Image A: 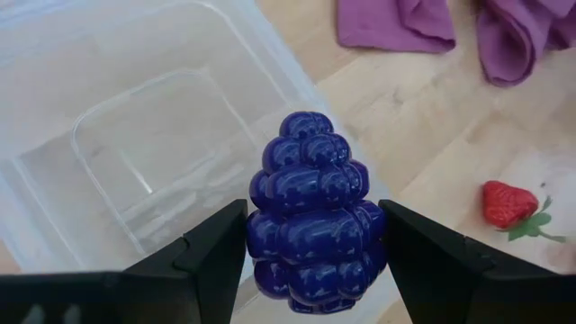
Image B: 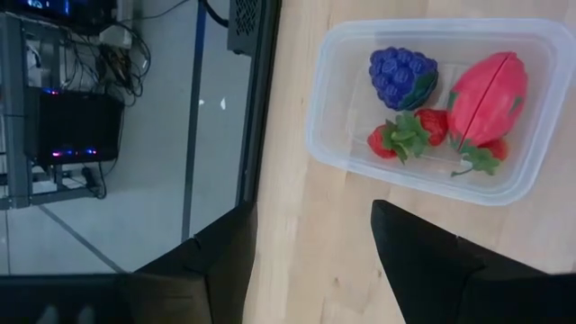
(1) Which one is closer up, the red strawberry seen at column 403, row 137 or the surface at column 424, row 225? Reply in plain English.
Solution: Looks like the surface at column 424, row 225.
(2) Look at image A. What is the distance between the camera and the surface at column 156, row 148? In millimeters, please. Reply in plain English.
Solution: The camera is 159 mm from the surface at column 156, row 148.
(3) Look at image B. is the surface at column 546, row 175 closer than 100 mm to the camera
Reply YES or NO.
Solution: NO
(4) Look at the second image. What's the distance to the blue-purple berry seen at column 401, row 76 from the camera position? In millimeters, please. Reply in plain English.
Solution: It's roughly 223 mm from the lens.
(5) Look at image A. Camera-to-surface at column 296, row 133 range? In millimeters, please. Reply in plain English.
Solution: About 104 mm from the camera.
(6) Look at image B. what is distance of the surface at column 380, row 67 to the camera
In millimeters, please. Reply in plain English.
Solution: Around 238 mm.
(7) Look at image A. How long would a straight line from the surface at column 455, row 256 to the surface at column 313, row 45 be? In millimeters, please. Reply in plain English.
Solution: I get 178 mm.
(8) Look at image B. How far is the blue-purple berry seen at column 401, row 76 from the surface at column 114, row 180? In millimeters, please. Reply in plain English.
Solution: I get 2570 mm.
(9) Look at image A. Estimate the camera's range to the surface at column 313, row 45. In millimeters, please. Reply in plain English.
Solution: Maybe 206 mm.
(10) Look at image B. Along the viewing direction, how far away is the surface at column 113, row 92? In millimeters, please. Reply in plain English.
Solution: It's 2185 mm away.
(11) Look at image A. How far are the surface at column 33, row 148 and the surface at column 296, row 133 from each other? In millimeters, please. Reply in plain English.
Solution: Close to 134 mm.
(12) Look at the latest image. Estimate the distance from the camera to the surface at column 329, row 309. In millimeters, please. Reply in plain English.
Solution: Looks like 333 mm.
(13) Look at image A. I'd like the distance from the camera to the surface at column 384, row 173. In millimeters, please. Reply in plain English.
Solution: I'd say 200 mm.
